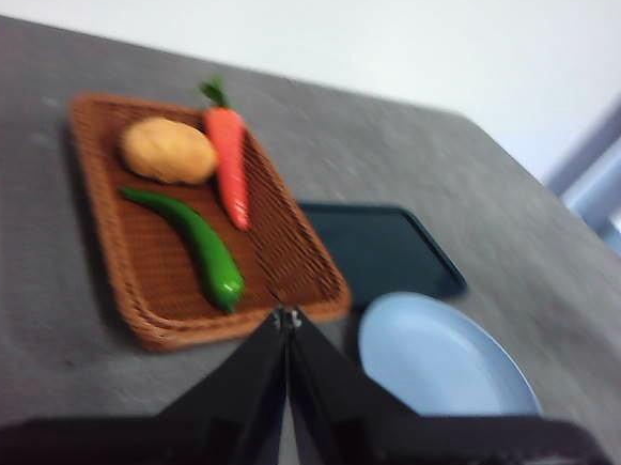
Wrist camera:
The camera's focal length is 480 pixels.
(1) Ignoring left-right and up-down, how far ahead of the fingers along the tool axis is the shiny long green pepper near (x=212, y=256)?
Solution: 26.0 cm
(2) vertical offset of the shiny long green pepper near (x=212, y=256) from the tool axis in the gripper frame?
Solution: Down by 9.6 cm
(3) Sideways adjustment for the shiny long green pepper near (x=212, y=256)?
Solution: Left by 6.3 cm
